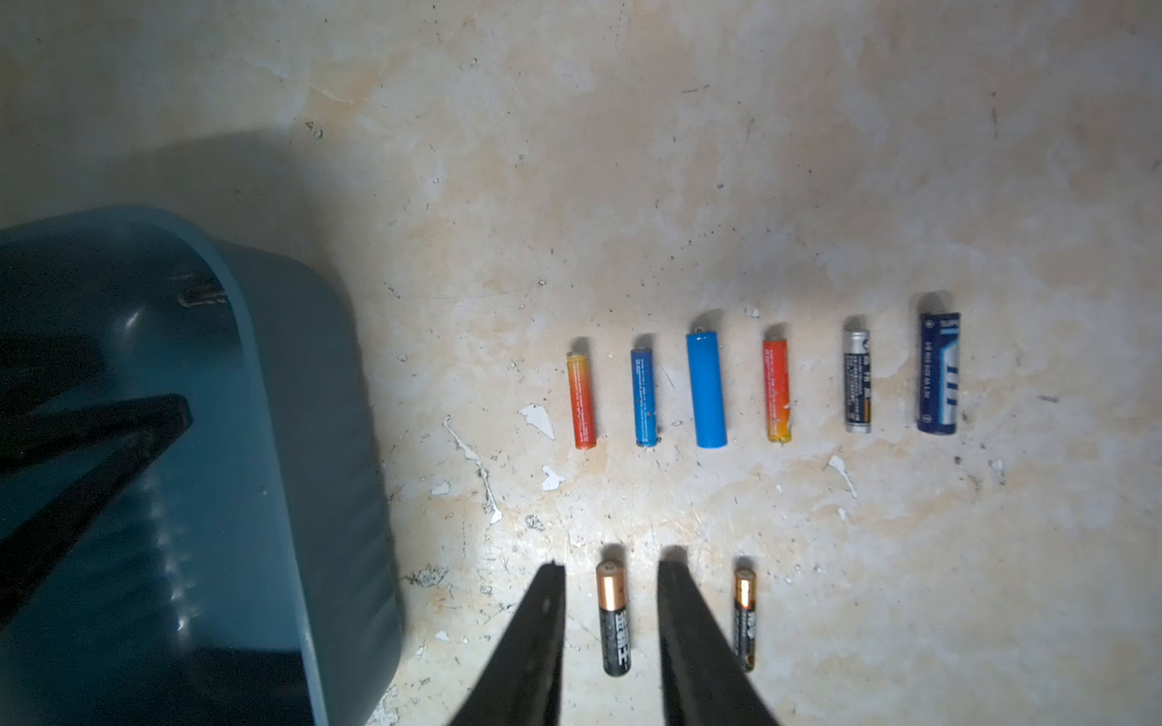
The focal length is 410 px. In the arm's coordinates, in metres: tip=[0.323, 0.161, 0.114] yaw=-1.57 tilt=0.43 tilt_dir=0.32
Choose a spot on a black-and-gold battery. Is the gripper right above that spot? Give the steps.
Black-and-gold battery: pixel (610, 573)
Going straight down, the gripper lands at: (624, 455)
Offset right in the picture ≈ -0.005 m
Offset up in the picture ≈ -0.050 m
Picture right, in the arm's axes = (cos(yaw), sin(yaw)) = (cos(-1.57), sin(-1.57)) = (0.001, -1.000)
Picture up, in the arm's axes = (-sin(yaw), cos(yaw)) = (1.000, 0.001)
Move = offset right * picture right + offset up * picture up = -0.005 * (0.001, -1.000) + (-0.050) * (1.000, 0.001) = (-0.050, 0.005) m
Target = tip + move = (0.323, 0.161) + (-0.050, 0.005) = (0.273, 0.166) m
Length of the move = sqrt((-0.050)^2 + 0.005^2) = 0.050 m
Lined up (within 0.02 m)? 0.050 >= 0.02, so no
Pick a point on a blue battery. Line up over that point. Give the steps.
Blue battery: pixel (699, 341)
Going straight down, the gripper lands at: (624, 455)
Offset right in the picture ≈ 0.033 m
Offset up in the picture ≈ 0.053 m
Picture right, in the arm's axes = (cos(yaw), sin(yaw)) = (cos(-1.57), sin(-1.57)) = (0.001, -1.000)
Picture up, in the arm's axes = (-sin(yaw), cos(yaw)) = (1.000, 0.001)
Move = offset right * picture right + offset up * picture up = 0.033 * (0.001, -1.000) + 0.053 * (1.000, 0.001) = (0.053, -0.033) m
Target = tip + move = (0.323, 0.161) + (0.053, -0.033) = (0.376, 0.128) m
Length of the move = sqrt(0.053^2 + (-0.033)^2) = 0.062 m
Lined up already (within 0.02 m)? 0.062 >= 0.02, so no
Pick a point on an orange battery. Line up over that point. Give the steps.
Orange battery: pixel (772, 346)
Going straight down, the gripper lands at: (624, 455)
Offset right in the picture ≈ 0.064 m
Offset up in the picture ≈ 0.051 m
Picture right, in the arm's axes = (cos(yaw), sin(yaw)) = (cos(-1.57), sin(-1.57)) = (0.001, -1.000)
Picture up, in the arm's axes = (-sin(yaw), cos(yaw)) = (1.000, 0.001)
Move = offset right * picture right + offset up * picture up = 0.064 * (0.001, -1.000) + 0.051 * (1.000, 0.001) = (0.051, -0.064) m
Target = tip + move = (0.323, 0.161) + (0.051, -0.064) = (0.374, 0.097) m
Length of the move = sqrt(0.051^2 + (-0.064)^2) = 0.082 m
Lined up already (within 0.02 m)? 0.082 >= 0.02, so no
